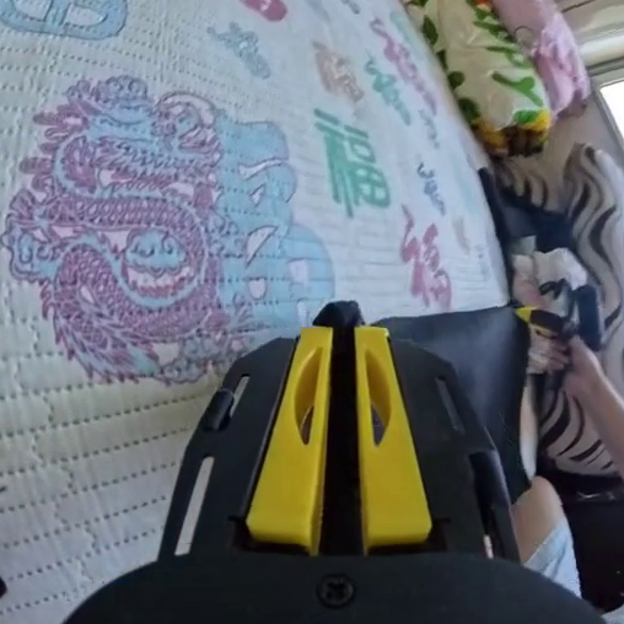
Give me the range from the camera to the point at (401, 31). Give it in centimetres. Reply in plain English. Approximately 64.8 cm.
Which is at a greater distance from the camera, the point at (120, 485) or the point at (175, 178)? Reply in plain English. Farther: the point at (175, 178)
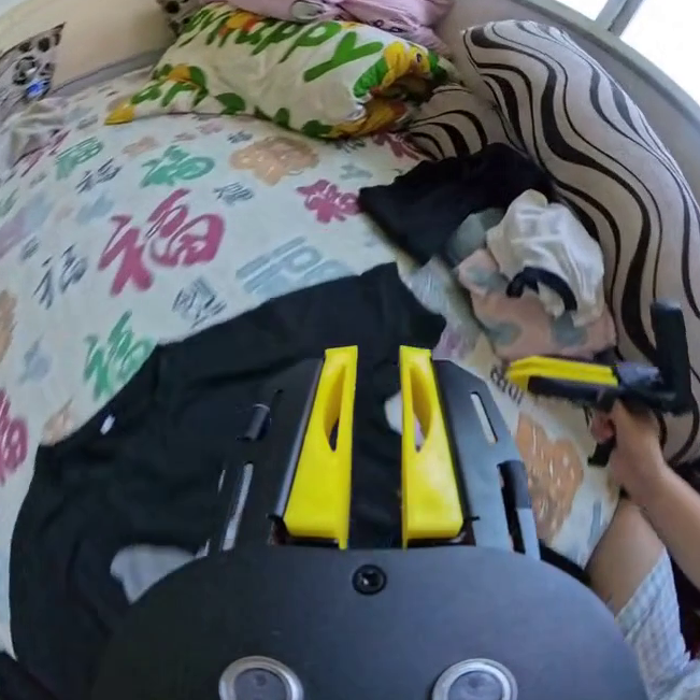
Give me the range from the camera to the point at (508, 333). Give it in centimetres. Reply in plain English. Approximately 46.8 cm.
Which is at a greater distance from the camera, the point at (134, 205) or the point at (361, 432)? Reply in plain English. Farther: the point at (134, 205)
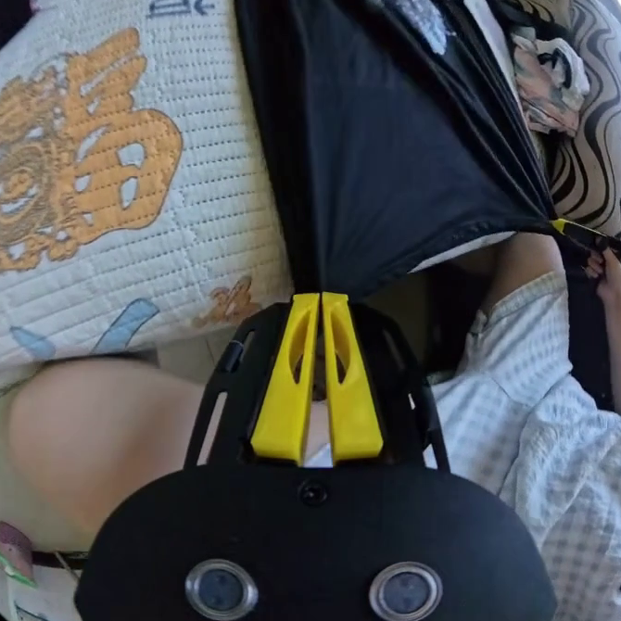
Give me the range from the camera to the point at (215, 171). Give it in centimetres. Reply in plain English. Approximately 16.9 cm.
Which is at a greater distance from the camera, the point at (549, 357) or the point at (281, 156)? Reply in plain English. Farther: the point at (549, 357)
